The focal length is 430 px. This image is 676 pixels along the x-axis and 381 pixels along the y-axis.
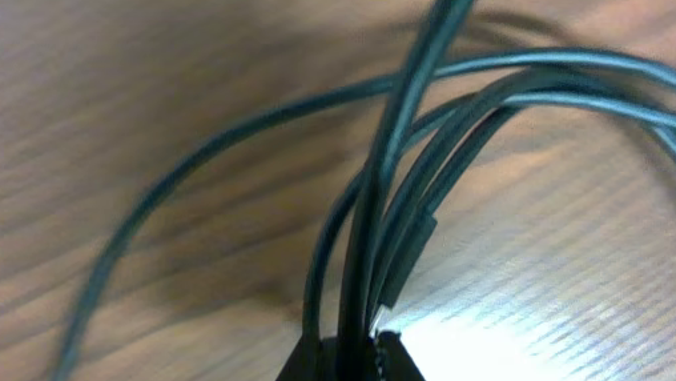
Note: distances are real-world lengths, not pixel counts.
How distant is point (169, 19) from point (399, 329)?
0.126 meters

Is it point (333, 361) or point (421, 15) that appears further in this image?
point (421, 15)

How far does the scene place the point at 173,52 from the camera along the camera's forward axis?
143 millimetres

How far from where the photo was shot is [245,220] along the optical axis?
142 mm

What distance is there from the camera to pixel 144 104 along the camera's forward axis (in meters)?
0.143

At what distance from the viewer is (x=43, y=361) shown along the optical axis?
14.2 centimetres

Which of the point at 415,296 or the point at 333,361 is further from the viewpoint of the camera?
the point at 415,296

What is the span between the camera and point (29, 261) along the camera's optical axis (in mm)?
143

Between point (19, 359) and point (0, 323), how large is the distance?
0.013 metres

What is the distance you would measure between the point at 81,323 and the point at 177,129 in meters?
0.071

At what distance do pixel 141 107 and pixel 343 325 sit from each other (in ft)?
0.328

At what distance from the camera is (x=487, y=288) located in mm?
139

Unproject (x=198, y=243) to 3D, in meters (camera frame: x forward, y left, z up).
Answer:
(0.142, 0.045, -0.017)

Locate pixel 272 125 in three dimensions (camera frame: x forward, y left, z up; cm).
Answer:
(14.2, 2.1, 2.1)

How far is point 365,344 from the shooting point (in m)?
0.091

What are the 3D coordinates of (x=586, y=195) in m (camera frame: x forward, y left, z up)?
(0.139, -0.082, -0.002)

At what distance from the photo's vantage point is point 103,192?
0.143 metres

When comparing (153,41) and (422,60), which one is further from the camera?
(153,41)

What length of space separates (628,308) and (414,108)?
0.106 meters

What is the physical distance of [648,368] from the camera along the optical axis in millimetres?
138

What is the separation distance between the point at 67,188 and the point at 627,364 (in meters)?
0.194
